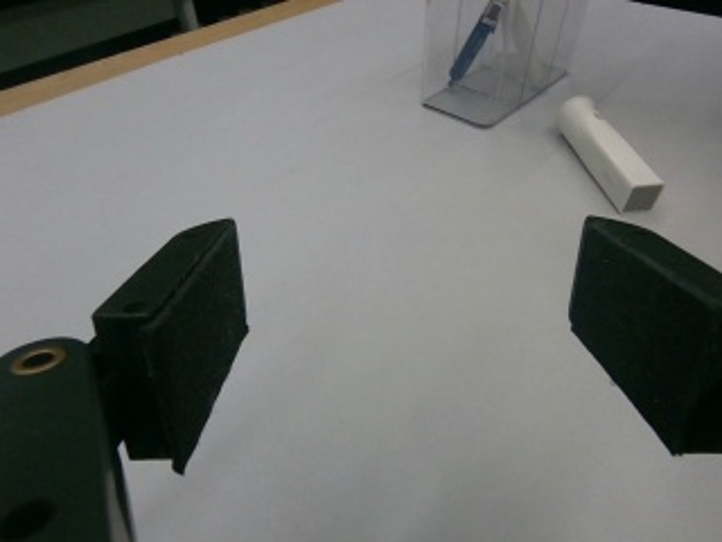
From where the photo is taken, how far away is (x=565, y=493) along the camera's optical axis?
163mm

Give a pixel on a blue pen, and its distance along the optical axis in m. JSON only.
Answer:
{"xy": [474, 41], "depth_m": 0.302}

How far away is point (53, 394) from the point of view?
0.07 meters

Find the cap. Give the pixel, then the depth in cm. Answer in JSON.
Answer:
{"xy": [610, 150], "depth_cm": 27.2}

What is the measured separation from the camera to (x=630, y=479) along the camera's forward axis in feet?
0.54

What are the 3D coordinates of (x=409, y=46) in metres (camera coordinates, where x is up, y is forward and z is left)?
(0.203, 0.441, -0.044)

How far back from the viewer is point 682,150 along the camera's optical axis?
310 mm

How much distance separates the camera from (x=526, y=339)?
0.686 ft

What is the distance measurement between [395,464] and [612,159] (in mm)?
205

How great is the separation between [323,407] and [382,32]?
39.6cm

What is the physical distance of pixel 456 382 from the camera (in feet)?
0.64

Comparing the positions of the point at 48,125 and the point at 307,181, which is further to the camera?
the point at 48,125

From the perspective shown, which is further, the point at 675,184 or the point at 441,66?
the point at 441,66

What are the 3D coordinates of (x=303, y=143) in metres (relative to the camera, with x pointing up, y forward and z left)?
(0.085, 0.327, 0.038)

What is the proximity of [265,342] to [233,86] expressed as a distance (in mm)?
257

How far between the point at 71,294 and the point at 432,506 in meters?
0.19

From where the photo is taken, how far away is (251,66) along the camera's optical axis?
417mm

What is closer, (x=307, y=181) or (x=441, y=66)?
(x=307, y=181)

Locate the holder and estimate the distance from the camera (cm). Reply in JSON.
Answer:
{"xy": [499, 57], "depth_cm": 29.8}

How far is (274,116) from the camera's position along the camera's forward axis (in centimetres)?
35.5
